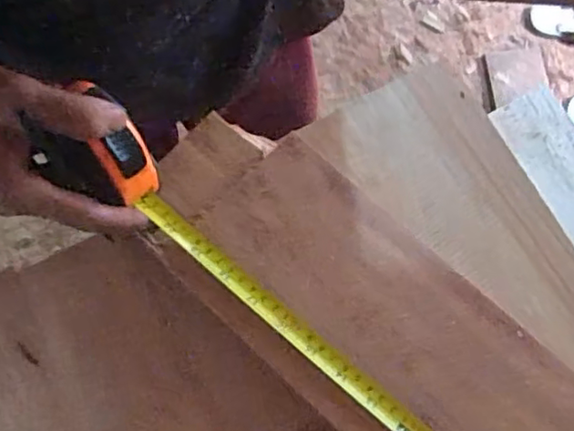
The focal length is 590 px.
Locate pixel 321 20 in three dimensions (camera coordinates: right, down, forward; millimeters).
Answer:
(31, -176, 574)

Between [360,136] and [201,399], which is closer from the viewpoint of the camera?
[201,399]

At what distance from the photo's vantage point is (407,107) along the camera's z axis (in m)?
0.479

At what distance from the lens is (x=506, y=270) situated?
1.430 ft

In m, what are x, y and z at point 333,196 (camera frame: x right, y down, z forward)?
(0.033, -0.012, 0.419)

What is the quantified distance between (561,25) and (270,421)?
1243mm

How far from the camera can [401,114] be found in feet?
1.570

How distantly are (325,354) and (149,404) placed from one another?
13.5cm

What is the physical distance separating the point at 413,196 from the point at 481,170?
0.055m

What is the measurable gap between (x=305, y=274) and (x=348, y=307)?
3.6 cm

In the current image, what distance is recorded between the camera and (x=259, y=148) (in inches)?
17.27

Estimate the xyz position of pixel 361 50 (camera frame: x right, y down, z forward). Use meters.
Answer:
(0.159, -0.346, 1.330)

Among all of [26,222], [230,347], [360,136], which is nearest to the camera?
[230,347]

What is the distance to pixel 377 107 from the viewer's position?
480mm

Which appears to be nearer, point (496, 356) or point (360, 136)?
point (496, 356)

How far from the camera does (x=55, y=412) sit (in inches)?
16.07

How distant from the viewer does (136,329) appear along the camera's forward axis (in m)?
0.427

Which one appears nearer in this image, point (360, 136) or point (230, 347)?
point (230, 347)

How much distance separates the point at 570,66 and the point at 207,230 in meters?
1.164

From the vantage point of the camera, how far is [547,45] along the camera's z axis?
1.324 metres

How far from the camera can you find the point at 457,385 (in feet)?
1.244

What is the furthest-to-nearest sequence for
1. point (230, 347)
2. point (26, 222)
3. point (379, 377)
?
point (26, 222)
point (230, 347)
point (379, 377)
